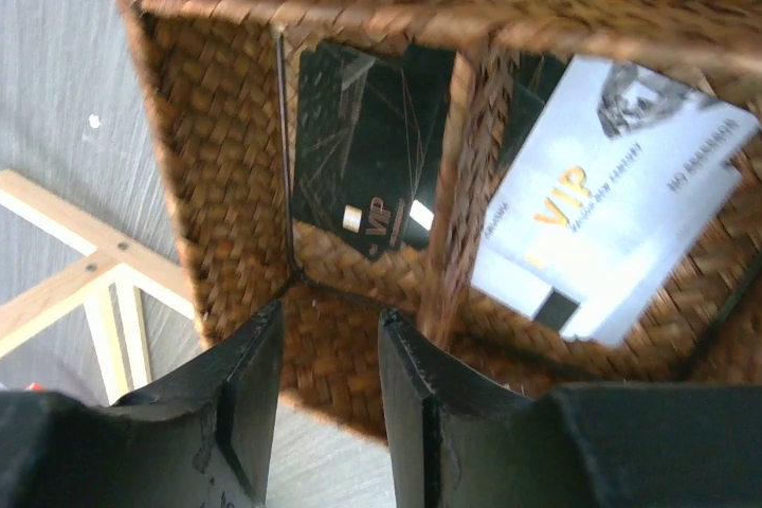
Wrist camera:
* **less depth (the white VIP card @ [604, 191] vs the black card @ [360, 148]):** the white VIP card
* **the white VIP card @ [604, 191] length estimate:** 10.7 cm
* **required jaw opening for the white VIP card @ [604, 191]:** 6.9 cm
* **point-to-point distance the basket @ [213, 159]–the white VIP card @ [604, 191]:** 14.6 cm
